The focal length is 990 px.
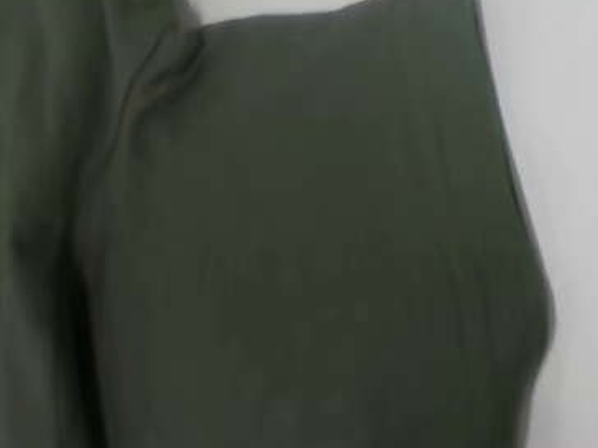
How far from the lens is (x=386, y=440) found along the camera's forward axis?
242 mm

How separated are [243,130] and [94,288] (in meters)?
0.061

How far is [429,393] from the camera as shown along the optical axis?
0.788ft

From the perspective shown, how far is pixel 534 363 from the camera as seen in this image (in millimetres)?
236

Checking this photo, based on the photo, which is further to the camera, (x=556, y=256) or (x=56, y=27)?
(x=56, y=27)

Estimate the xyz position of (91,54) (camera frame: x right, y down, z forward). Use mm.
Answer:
(-61, -50, 288)

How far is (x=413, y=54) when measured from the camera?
0.825ft

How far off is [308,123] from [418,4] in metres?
0.041

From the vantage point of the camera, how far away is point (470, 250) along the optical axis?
0.241 metres

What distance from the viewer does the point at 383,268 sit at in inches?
9.74

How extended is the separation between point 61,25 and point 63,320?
0.292 feet

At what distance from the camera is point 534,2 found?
0.242 metres

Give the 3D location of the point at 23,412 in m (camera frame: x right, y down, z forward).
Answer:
(-0.078, 0.053, 0.281)

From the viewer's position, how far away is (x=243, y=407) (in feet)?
0.843

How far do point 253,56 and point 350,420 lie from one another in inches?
3.90

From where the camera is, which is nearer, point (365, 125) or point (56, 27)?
point (365, 125)

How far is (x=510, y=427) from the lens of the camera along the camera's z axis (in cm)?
23.6

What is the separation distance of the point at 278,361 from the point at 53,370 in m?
0.068

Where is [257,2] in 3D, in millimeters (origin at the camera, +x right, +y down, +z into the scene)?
(-11, -61, 271)

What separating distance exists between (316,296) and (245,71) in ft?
0.212

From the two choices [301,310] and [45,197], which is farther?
[45,197]
